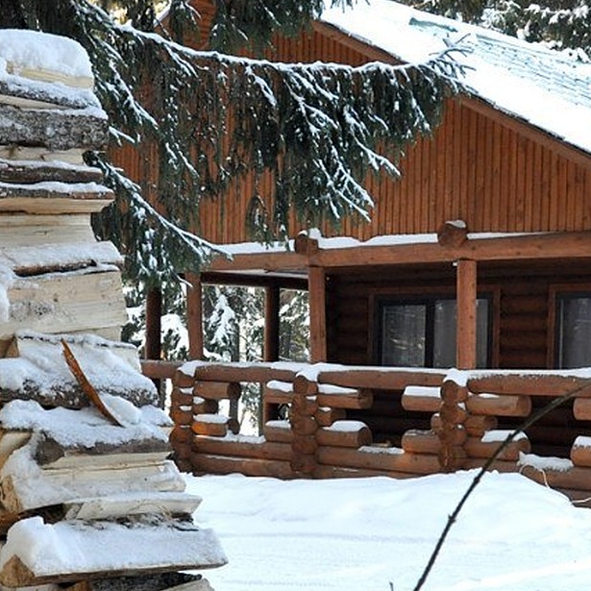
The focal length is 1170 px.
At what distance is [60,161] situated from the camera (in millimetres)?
4319

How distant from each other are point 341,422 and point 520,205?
3.30 meters

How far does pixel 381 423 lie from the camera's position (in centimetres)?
1634

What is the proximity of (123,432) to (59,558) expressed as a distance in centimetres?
56

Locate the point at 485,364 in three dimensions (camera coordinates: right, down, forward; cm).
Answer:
(255, 93, 1568)

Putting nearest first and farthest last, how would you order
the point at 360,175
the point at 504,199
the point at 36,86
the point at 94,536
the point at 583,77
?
the point at 94,536 → the point at 36,86 → the point at 360,175 → the point at 504,199 → the point at 583,77

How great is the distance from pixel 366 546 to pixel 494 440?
9.61ft

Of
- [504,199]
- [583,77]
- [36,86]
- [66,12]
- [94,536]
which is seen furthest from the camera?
[583,77]

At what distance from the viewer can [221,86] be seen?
24.1 ft

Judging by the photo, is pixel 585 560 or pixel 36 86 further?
pixel 585 560

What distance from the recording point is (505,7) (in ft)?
90.4

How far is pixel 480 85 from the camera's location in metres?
12.5

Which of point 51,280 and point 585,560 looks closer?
point 51,280

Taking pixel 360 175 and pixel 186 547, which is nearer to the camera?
pixel 186 547

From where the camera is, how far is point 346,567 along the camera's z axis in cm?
877

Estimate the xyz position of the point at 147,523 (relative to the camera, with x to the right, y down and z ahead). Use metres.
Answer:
(-0.48, 0.74, 3.75)

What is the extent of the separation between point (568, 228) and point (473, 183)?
1298 mm

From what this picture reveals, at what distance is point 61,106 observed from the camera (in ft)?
14.2

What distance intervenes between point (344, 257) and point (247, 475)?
3.07 m

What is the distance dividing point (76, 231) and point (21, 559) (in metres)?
1.37

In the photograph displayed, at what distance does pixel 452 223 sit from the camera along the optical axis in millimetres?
12791

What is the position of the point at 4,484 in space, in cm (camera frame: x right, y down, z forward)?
(-90, 59, 360)

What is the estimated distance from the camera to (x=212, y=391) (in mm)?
15350
